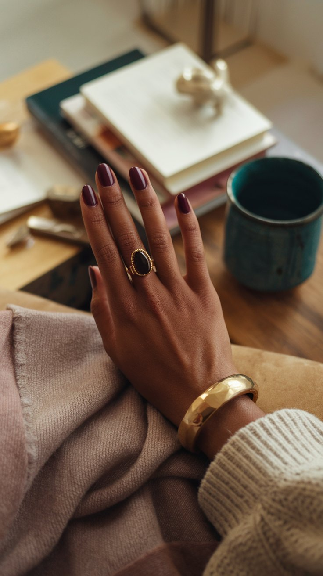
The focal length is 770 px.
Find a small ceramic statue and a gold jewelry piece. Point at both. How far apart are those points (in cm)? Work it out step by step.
Small ceramic statue: at (206, 84), depth ≈ 69.2 cm
Gold jewelry piece: at (212, 405), depth ≈ 50.8 cm
Gap in the image plane ≈ 25.9 cm
Depth gap = 69.2 − 50.8 = 18.4 cm
Distance = √(gap in the image plane² + depth gap²) = √(25.9² + 18.4²) = 31.8 cm
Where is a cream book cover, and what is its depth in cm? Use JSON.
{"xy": [174, 119], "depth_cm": 70.5}
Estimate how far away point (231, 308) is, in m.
0.640
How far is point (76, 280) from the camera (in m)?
0.718
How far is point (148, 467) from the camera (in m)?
0.501
